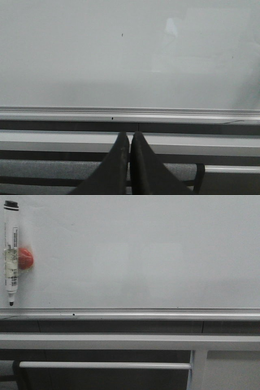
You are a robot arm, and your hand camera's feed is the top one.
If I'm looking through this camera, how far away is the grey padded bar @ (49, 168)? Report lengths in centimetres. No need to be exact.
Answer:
26 cm
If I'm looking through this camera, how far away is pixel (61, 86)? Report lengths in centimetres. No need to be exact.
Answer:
21 cm
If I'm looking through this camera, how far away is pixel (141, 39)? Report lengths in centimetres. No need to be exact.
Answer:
17 cm
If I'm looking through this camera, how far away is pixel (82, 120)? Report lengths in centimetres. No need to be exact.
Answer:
23 cm
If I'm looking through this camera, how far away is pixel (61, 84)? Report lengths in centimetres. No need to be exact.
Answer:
21 cm
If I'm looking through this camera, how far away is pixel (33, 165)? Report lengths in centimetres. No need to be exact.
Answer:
26 cm
